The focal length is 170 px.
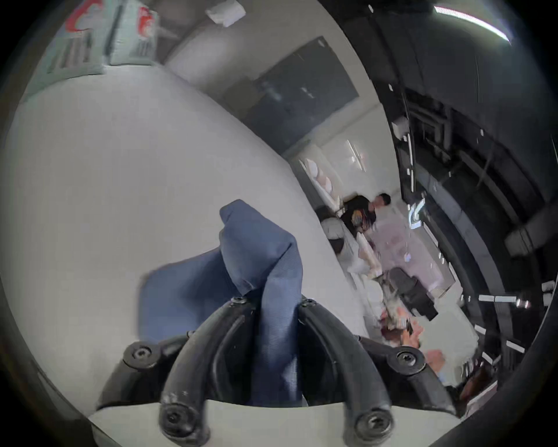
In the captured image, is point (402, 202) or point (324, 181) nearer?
point (324, 181)

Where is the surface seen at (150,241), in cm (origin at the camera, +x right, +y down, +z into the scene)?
(-19.1, 2.7, 19.7)

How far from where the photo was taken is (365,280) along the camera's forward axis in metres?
3.487

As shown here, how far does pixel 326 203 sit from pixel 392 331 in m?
3.163

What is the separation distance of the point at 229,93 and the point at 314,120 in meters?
1.843

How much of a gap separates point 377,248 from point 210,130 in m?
6.686

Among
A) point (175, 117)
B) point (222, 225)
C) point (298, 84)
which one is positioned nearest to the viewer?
point (222, 225)

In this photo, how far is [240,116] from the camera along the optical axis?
158.8cm

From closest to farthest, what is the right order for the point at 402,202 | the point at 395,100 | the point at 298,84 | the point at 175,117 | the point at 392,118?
1. the point at 175,117
2. the point at 298,84
3. the point at 395,100
4. the point at 392,118
5. the point at 402,202

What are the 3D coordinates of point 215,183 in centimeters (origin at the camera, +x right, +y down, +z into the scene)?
(-17.3, -10.8, 41.7)

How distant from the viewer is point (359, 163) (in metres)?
3.690

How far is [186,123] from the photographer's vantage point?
46.6 cm

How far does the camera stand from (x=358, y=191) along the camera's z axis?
14.663ft

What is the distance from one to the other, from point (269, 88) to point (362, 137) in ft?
7.541

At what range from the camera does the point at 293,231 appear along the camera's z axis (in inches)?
25.25

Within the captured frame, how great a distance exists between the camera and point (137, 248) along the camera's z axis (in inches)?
6.81

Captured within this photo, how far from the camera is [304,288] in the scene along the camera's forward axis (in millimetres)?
459

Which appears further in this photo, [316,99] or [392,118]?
[392,118]

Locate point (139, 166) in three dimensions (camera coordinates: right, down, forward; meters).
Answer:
(-0.273, -0.111, 0.235)

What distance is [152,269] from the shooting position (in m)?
0.178

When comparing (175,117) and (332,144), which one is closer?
(175,117)

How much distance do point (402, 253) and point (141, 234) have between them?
6631 mm

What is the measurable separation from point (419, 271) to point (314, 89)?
5985mm
